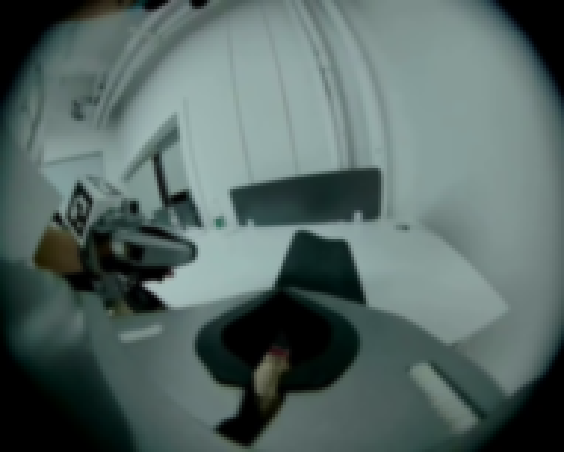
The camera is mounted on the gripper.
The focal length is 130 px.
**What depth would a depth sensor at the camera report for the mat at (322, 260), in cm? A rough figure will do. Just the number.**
39

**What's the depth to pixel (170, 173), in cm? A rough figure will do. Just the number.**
119

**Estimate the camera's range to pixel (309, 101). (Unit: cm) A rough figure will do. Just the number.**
56

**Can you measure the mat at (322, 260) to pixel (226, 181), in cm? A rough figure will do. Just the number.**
81

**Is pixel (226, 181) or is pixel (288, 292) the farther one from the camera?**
pixel (226, 181)

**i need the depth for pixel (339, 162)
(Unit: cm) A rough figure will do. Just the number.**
58

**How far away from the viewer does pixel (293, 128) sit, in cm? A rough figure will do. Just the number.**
64

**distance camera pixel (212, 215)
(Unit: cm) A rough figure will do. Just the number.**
69

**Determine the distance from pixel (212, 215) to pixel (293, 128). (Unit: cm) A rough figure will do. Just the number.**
66

